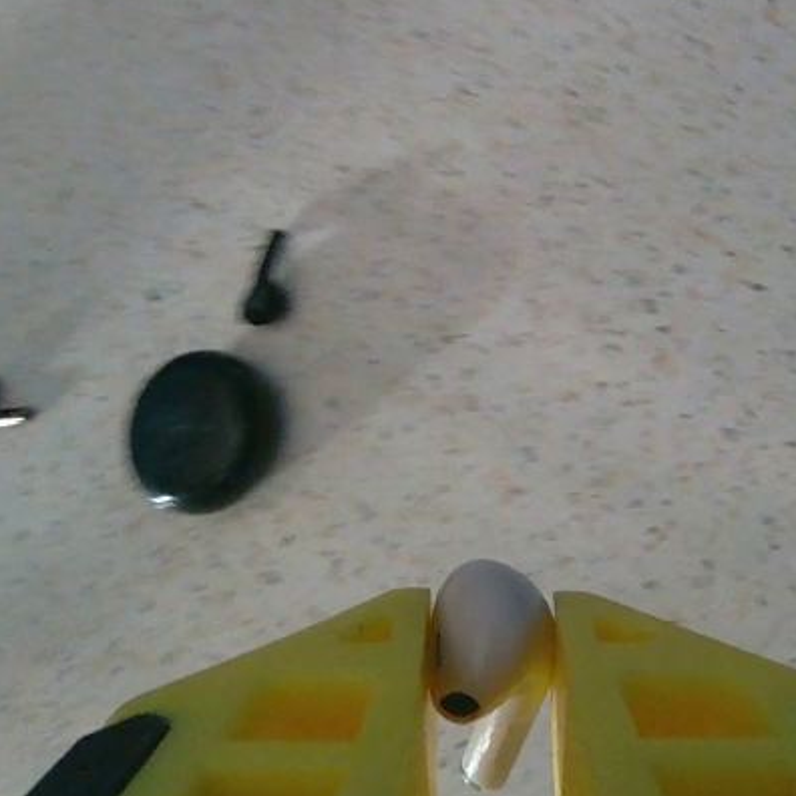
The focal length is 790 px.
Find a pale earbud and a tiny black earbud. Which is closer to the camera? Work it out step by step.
Pale earbud: at (493, 622), depth ≈ 8.1 cm
Tiny black earbud: at (266, 306), depth ≈ 24.3 cm
Comparison: 8.1 < 24.3
Answer: pale earbud
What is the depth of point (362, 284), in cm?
24.4
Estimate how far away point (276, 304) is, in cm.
24.5
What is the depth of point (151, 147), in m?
0.29
